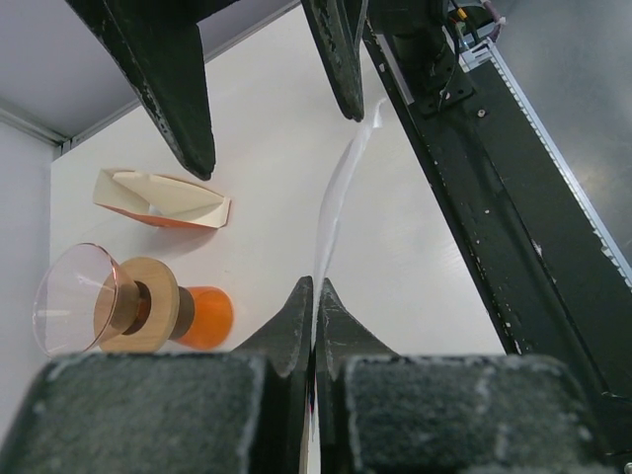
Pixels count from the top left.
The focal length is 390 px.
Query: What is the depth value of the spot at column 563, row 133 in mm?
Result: Approximately 438mm.
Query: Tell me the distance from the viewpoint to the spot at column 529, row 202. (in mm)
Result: It's about 428mm away.
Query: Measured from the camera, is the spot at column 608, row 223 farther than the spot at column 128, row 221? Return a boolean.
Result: false
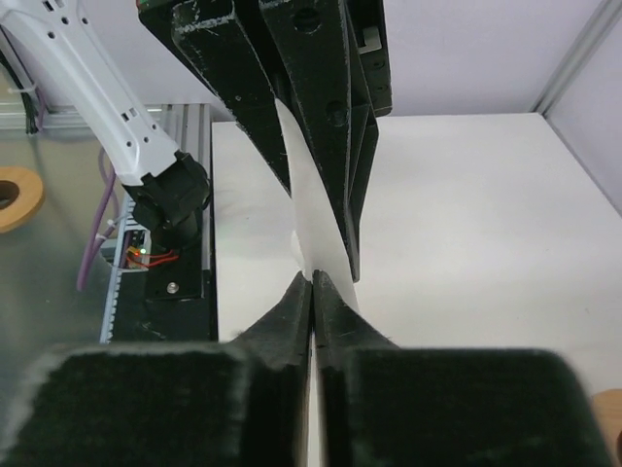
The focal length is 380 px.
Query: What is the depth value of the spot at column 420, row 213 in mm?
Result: Approximately 628mm.
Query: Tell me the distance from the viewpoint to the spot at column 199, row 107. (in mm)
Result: It's about 731mm away.
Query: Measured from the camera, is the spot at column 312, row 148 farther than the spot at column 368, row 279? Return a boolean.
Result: false
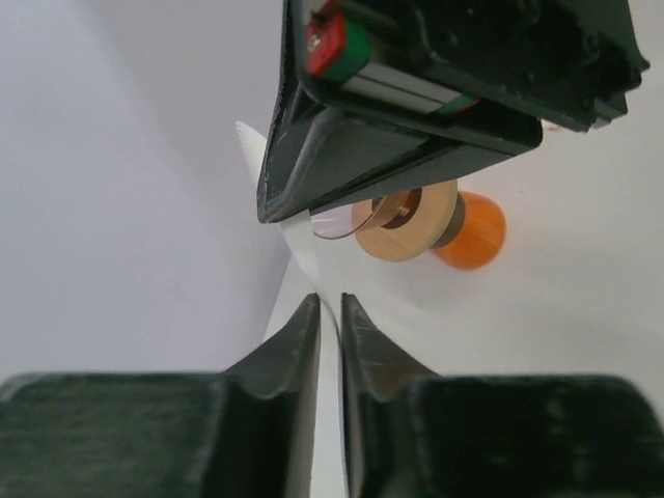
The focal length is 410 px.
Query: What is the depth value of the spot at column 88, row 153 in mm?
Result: Approximately 538mm.
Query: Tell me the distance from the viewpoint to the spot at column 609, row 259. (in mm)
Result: It's about 368mm away.
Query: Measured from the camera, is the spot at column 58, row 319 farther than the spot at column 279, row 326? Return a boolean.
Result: false
